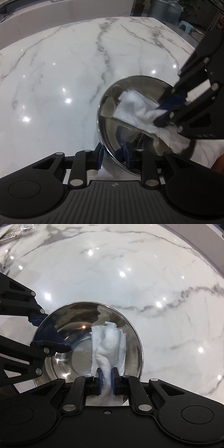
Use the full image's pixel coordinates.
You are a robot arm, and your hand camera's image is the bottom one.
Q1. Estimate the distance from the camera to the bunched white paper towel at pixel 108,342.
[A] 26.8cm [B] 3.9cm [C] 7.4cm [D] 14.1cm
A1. D

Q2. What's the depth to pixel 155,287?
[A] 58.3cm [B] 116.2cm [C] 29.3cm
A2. C

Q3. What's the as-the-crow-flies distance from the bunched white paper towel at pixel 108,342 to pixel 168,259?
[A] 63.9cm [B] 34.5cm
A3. B

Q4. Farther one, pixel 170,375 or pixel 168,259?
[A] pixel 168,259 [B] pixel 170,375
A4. A

